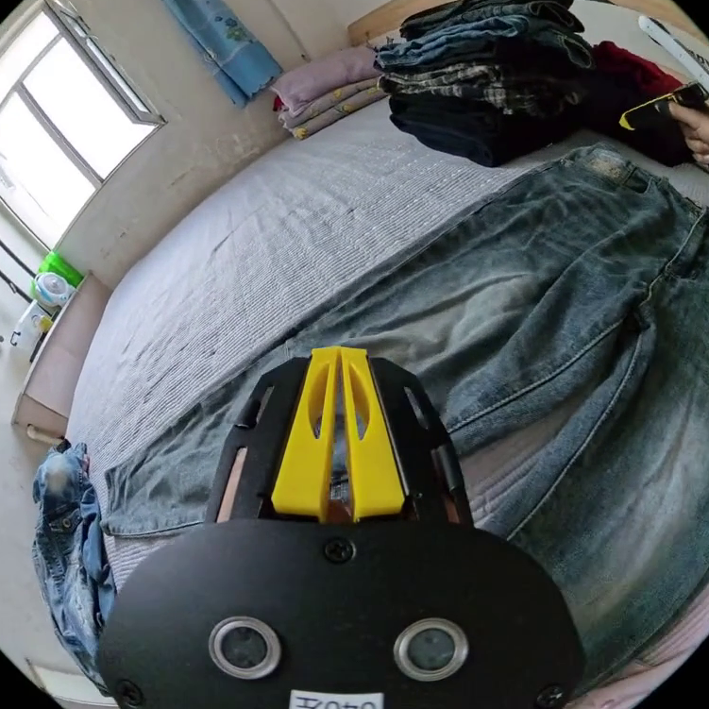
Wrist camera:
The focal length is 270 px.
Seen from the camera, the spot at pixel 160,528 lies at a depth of 28.9 cm.
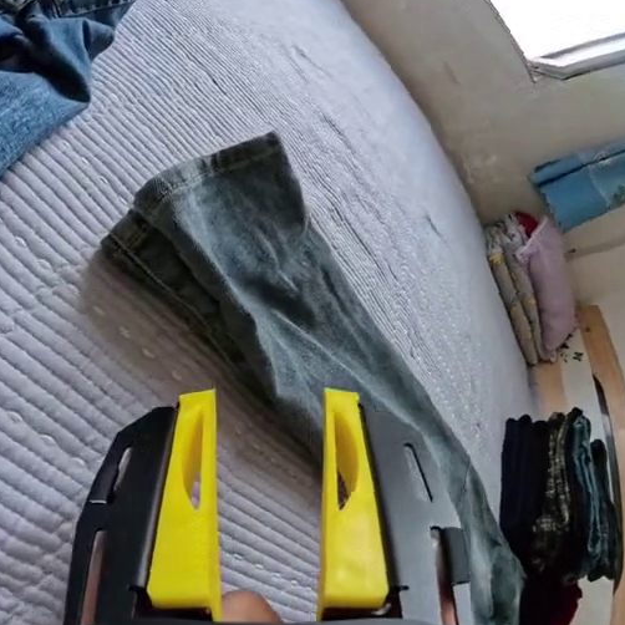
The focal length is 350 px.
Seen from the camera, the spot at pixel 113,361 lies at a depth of 16.9 cm.
